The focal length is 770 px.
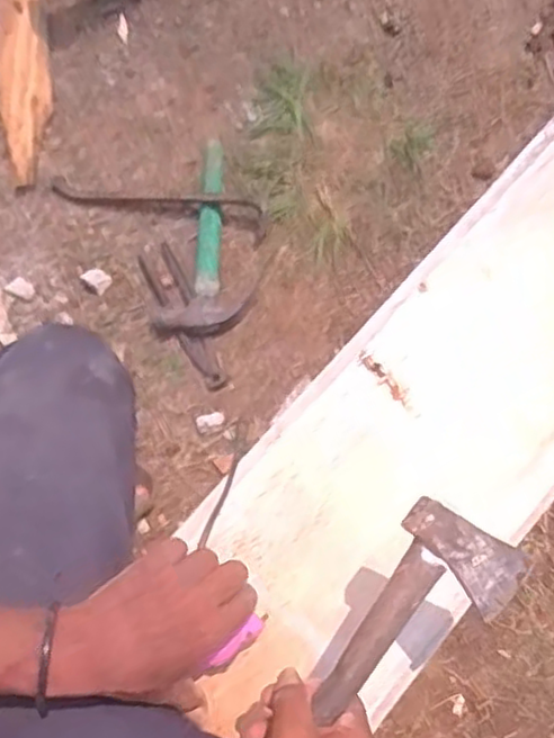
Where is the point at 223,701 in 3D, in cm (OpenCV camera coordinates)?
(-4.3, 26.0, 58.0)

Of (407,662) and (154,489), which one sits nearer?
(407,662)

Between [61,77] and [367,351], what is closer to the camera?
[367,351]

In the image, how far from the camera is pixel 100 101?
1290mm

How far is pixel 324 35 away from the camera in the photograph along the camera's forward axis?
4.235ft

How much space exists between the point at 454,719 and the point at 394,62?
0.964m

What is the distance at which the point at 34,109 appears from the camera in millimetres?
1263

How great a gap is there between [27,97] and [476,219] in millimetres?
810

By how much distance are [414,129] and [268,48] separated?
0.260m

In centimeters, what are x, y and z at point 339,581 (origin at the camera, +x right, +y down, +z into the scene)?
(5.0, 17.3, 60.6)

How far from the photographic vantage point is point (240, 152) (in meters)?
1.210

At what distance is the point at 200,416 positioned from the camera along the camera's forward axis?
3.453 ft

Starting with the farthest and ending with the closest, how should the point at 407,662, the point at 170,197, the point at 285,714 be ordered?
1. the point at 170,197
2. the point at 407,662
3. the point at 285,714

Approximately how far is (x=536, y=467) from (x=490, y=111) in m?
0.739

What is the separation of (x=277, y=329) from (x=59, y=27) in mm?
640

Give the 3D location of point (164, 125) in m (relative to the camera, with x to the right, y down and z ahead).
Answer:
(-0.154, -0.343, 1.256)

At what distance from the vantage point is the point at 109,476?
58.3cm

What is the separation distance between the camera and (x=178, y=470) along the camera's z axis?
1035 millimetres

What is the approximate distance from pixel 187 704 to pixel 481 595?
0.221m

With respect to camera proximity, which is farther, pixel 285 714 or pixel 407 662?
pixel 407 662

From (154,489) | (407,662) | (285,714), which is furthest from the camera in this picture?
(154,489)

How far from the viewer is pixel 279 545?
2.001 ft

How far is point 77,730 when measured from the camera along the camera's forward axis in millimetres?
471
